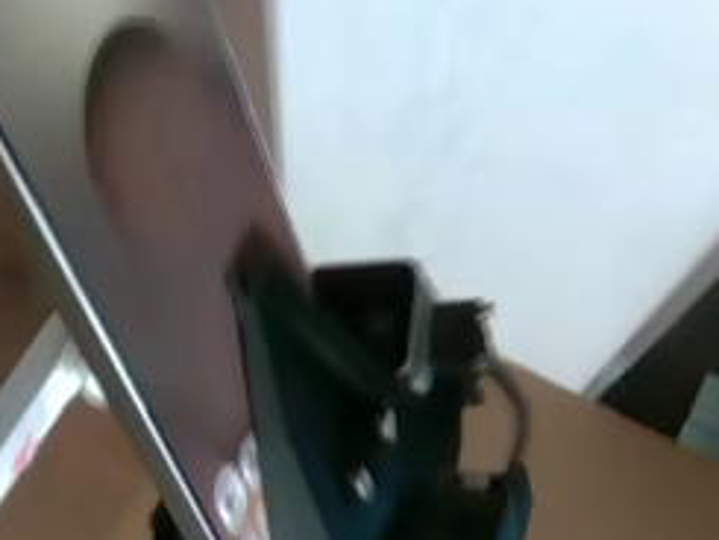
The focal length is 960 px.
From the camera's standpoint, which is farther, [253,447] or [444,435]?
[444,435]

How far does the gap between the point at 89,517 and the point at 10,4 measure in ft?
2.649

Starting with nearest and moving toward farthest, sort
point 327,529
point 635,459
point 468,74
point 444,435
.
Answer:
point 327,529 < point 444,435 < point 468,74 < point 635,459

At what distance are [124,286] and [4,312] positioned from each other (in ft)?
1.385

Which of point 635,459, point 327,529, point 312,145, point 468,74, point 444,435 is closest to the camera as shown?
point 327,529

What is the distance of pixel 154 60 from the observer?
0.174 metres

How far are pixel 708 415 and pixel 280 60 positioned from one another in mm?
593

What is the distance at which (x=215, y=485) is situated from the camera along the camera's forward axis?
20.1cm

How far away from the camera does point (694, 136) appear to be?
65.6 centimetres

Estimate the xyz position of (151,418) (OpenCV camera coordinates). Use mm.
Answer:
(-40, 28, 178)

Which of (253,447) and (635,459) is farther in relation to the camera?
(635,459)

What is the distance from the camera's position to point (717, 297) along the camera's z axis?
0.872 meters

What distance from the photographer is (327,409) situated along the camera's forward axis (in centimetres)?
22.0

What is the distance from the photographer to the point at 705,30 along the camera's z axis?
57.1 centimetres

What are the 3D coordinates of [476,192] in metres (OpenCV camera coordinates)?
(0.091, -0.062, 0.811)

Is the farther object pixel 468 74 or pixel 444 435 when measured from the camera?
pixel 468 74

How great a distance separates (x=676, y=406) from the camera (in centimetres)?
105.3

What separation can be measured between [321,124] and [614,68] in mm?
272

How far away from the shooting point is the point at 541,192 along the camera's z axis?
2.551ft

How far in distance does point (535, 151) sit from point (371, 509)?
21.17 inches

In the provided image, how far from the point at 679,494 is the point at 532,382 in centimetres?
17.6

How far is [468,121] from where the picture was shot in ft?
2.409

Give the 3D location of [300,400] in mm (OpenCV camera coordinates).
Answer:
(-14, 29, 211)
